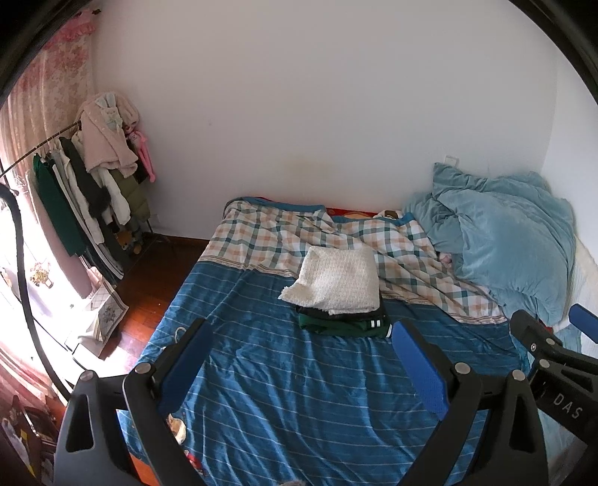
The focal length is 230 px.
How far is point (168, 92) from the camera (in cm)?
106.2
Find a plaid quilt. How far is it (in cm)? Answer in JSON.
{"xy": [260, 235], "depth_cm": 120.4}
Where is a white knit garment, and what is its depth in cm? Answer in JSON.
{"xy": [337, 280], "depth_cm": 78.1}
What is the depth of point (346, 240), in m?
1.183
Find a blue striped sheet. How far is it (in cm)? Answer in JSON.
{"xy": [281, 404], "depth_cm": 56.3}
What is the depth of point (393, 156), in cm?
114.4
